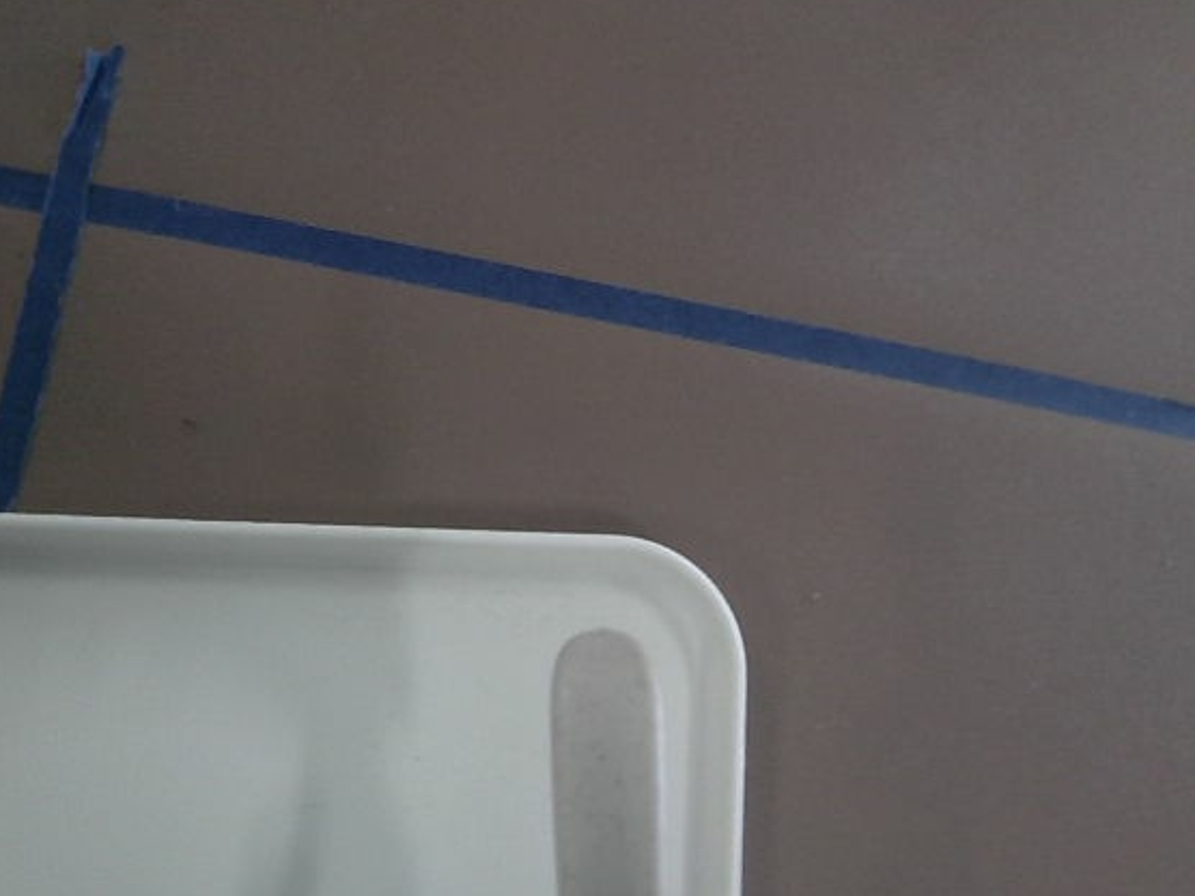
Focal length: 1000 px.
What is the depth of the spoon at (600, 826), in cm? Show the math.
Real size ≈ 1.6 cm
Opposite edges: (555, 828), (658, 824)
Apparent size = sqrt((658 - 555)^2 + (828 - 824)^2) = 103 px
Depth = focal length * real size / apparent size = 1000 * 1.6 / 103 = 15.5 cm
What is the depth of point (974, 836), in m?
0.261
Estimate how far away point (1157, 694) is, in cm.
27.1
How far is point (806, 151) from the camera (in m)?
0.274
